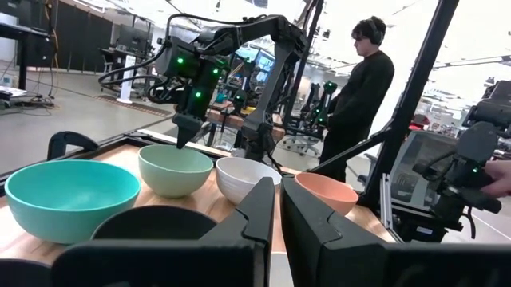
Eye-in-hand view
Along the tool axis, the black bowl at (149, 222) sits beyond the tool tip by 0.182 metres.
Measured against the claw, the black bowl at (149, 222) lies left.
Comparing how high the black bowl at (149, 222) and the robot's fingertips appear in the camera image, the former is lower.
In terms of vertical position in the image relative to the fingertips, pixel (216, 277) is further down.
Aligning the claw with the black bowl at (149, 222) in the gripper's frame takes 0.150 metres left and 0.152 metres down.
